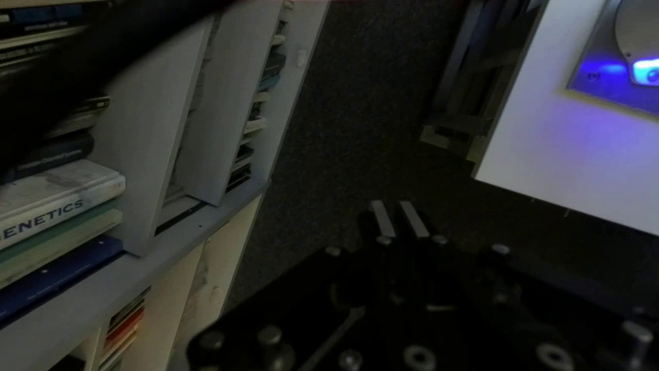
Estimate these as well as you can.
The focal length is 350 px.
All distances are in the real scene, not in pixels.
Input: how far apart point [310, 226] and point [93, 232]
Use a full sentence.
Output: The distance of point [310, 226] from point [93, 232] is about 96.1 centimeters.
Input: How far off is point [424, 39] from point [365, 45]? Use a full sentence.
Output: A string stretched from point [365, 45] to point [424, 39] would measure 21.0 centimeters.
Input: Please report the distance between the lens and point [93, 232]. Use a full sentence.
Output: Measured from the camera, point [93, 232] is 55.8 centimeters away.
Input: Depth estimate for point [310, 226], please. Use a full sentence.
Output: The depth of point [310, 226] is 146.4 centimeters.
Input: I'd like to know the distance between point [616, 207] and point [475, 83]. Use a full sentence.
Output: Going straight from point [616, 207] to point [475, 83] covers 71.1 centimeters.
